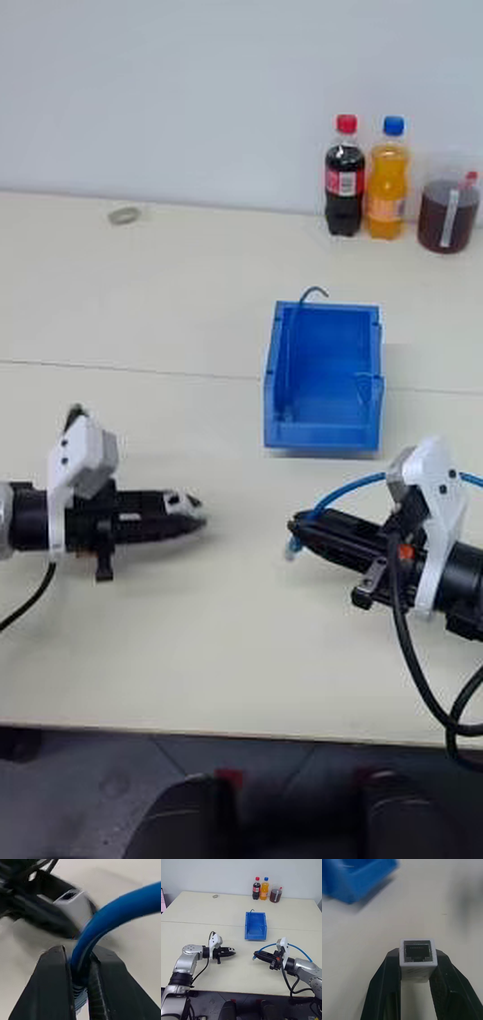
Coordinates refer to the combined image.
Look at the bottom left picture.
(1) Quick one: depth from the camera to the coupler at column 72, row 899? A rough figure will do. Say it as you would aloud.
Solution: twenty-two centimetres
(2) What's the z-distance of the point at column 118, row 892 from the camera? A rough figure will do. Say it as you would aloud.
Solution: thirty-two centimetres
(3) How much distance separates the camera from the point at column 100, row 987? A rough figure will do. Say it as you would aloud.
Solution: seven centimetres
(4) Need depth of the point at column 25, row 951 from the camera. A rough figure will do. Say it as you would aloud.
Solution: twenty-nine centimetres
